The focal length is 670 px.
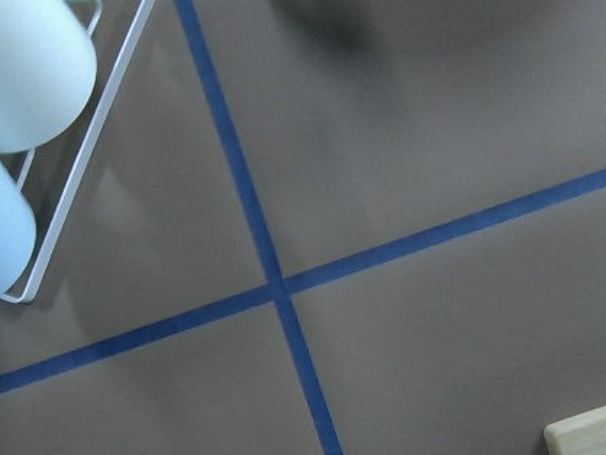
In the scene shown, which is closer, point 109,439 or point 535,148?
point 109,439

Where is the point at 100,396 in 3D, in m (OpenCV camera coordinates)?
(-0.122, 0.102, 0.399)

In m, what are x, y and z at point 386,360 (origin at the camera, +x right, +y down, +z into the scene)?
(0.050, 0.080, 0.403)

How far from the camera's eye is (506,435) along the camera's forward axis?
0.397 metres

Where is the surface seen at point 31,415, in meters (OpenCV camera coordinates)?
(-0.164, 0.113, 0.397)

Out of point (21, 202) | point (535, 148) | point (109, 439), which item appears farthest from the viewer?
point (535, 148)

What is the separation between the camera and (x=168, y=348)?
0.403 m

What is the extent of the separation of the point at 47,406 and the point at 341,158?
23.4cm

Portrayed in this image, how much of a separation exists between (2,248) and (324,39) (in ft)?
0.760

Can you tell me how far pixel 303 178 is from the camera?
1.370 ft

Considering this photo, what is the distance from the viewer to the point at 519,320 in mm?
406

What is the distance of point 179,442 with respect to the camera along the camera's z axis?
0.395m

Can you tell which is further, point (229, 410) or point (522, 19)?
point (522, 19)

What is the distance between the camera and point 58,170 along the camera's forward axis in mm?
417

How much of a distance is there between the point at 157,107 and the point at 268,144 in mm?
73

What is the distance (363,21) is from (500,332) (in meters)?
0.210

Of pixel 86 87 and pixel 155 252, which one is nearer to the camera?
pixel 86 87

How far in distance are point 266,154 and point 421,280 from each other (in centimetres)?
12.2

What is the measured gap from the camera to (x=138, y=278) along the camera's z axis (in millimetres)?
408

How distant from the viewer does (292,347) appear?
40.3 cm

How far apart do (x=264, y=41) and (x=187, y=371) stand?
20.9 centimetres

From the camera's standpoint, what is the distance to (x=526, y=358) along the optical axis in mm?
403

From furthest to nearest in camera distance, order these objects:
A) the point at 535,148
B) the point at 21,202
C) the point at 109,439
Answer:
the point at 535,148, the point at 109,439, the point at 21,202
